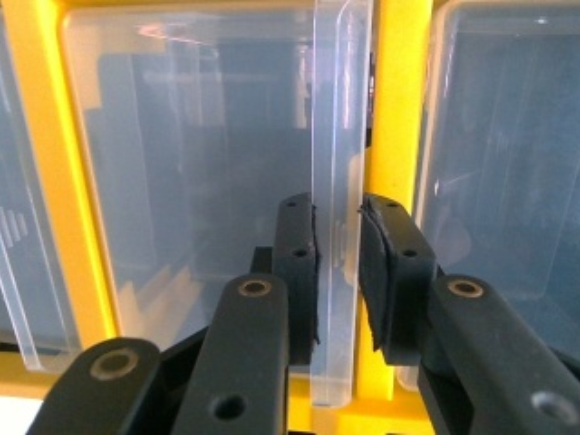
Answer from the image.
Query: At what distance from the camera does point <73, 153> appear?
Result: 0.114 m
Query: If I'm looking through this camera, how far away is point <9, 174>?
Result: 0.113 m
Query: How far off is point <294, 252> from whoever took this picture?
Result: 0.080 m
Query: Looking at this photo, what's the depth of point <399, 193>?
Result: 0.089 m
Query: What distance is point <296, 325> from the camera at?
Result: 0.081 m
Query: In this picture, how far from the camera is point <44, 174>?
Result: 0.116 m
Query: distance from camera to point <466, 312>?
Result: 0.064 m
